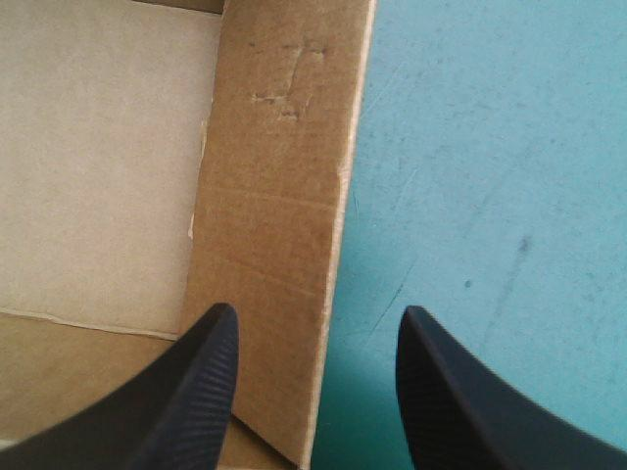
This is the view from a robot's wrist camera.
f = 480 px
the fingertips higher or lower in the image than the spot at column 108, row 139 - lower
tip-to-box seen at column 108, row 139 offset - 0.111 meters left / 0.018 meters up / 0.154 meters forward
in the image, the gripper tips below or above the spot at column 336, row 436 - above
